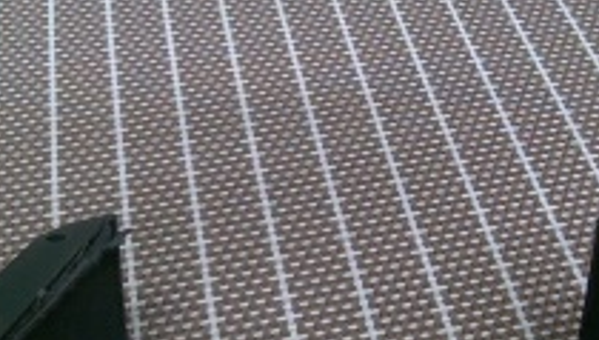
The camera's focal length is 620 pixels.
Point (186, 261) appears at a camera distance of 108 mm.
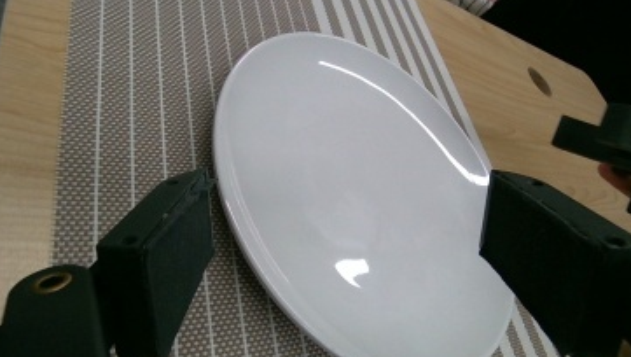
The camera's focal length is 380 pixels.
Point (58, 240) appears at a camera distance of 127 mm.
